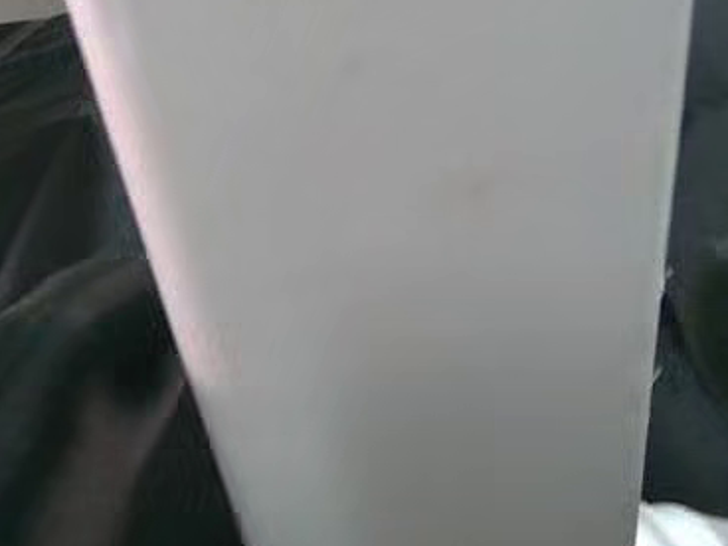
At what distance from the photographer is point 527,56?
5.7cm

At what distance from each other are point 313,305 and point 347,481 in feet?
0.061

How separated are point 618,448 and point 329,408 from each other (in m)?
0.028

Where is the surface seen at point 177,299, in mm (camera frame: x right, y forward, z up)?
(-15, 65, -2)

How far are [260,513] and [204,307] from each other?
0.078 feet

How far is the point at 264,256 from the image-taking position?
63 mm

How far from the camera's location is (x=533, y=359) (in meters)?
0.070

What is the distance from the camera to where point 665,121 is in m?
0.061

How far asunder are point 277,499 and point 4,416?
0.025 meters

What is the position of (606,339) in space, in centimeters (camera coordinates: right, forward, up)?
(2.1, 7.0, -0.6)

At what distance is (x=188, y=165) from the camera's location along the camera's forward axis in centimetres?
5.9

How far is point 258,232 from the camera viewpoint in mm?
62

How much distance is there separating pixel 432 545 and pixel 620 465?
2.0 cm

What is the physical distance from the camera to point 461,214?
0.062m

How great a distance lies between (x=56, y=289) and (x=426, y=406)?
3.6 cm

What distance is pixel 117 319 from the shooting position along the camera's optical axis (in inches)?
2.93

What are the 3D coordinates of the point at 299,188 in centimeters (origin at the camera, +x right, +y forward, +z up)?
(-0.5, 6.1, 0.6)

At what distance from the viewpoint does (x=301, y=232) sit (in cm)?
6.2
